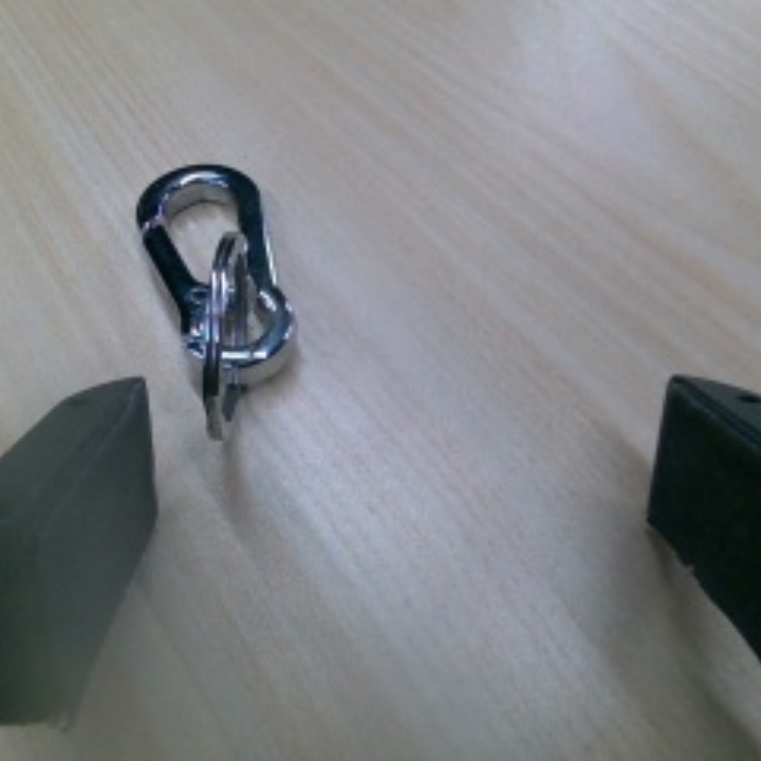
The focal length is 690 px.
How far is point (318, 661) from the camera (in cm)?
9.4
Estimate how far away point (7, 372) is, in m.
0.116
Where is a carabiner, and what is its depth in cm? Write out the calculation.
Pixel: (245, 359)
Edge pixels: (178, 309), (273, 275)
Apparent size = √((273 − 178)² + (309 − 275)²) = 101 px
Physical size ≈ 1.8 cm
Depth = focal length × physical size ÷ apparent size = 690 × 1.8 ÷ 101 = 12.3 cm
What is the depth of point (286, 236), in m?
0.131
